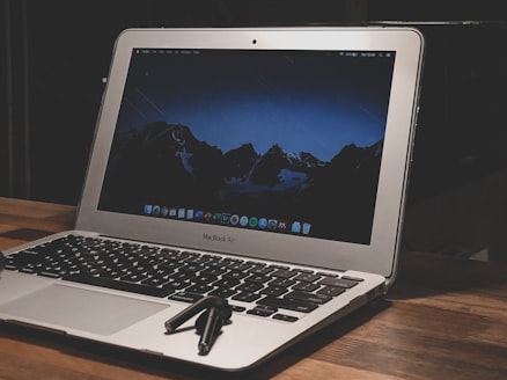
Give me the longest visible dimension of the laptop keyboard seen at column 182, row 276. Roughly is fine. approximately 263mm
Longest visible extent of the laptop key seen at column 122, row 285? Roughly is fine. approximately 83mm
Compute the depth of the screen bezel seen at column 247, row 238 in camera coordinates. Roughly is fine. approximately 1061mm
